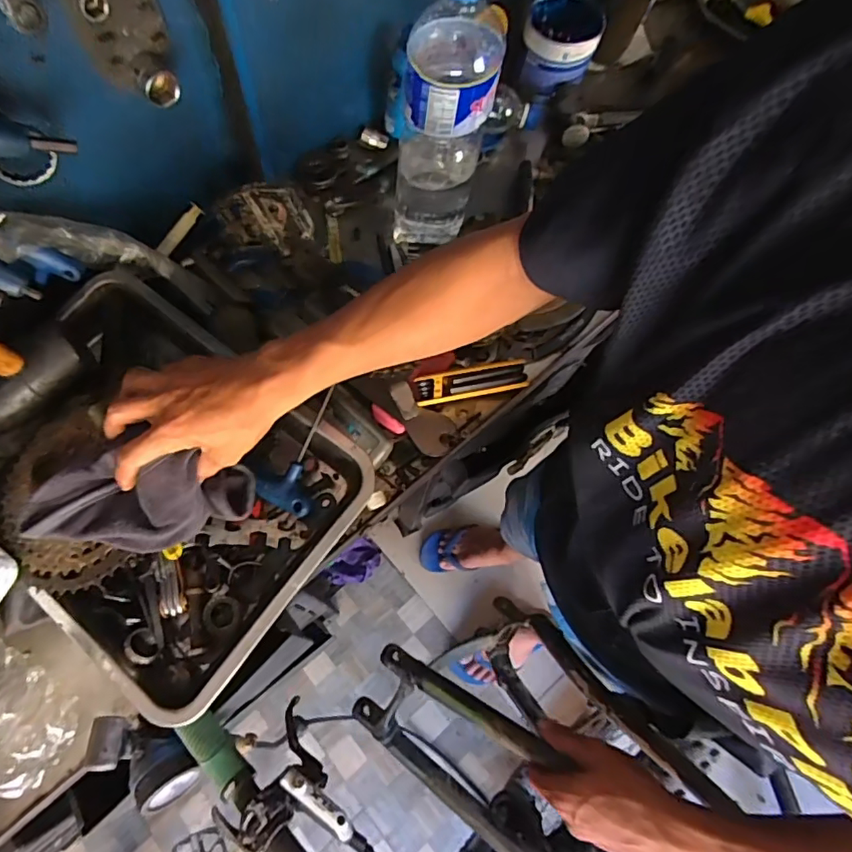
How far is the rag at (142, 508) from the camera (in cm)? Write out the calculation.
Edges: (42, 483), (251, 512)
Real span ≈ 18.0 cm
Apparent span = √((251 - 42)² + (512 - 483)²) = 211 px
Focal length ≈ 530 px
Distance = focal length · real span / apparent span = 530 · 18.0 / 211 = 45.2 cm
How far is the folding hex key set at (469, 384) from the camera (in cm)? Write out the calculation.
Edges: (412, 392), (527, 373)
Real span ≈ 13.2 cm
Apparent span = √((527 - 412)² + (392 - 373)²) = 117 px
Distance = focal length · real span / apparent span = 530 · 13.2 / 117 = 59.8 cm
